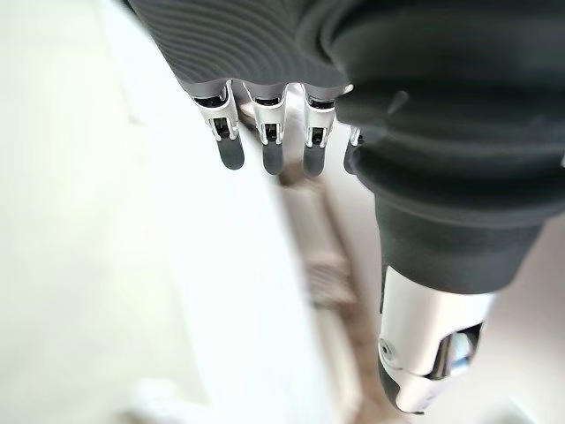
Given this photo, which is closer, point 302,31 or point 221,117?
point 302,31

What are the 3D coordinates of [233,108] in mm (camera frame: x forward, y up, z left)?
(146, 63, 28)

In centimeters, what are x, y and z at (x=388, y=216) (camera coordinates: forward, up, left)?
(6.7, 0.2, -2.5)

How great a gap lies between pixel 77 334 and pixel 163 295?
17.2 centimetres

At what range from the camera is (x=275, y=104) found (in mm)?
176

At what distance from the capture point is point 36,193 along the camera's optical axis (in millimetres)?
357

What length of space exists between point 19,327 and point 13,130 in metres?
0.248

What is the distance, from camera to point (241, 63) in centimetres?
8.0

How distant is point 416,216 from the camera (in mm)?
60

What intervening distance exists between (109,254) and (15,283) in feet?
0.428

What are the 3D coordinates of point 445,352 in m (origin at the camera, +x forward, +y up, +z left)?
(0.076, -0.035, -0.044)

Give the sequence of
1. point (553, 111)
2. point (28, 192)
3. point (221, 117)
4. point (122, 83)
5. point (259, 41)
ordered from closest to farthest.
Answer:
point (553, 111) < point (259, 41) < point (221, 117) < point (28, 192) < point (122, 83)

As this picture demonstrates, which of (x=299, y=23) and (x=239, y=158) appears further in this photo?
(x=239, y=158)

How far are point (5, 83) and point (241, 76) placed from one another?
0.472 m

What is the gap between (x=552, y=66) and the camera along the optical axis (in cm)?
4.0

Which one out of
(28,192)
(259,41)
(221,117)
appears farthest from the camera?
(28,192)

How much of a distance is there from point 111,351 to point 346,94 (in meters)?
0.468

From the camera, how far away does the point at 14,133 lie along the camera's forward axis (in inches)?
13.89

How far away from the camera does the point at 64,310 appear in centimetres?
34.6

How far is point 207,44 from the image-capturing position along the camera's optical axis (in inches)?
2.97

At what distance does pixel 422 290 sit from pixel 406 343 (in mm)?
21

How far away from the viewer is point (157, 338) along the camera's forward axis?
0.478 metres

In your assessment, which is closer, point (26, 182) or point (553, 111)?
point (553, 111)
